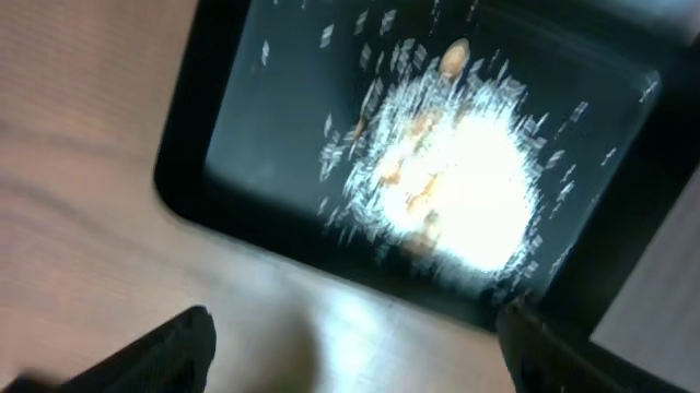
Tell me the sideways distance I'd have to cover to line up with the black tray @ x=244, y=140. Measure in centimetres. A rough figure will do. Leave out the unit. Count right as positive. -7
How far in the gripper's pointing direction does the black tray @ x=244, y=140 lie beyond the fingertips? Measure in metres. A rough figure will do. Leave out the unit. 0.15
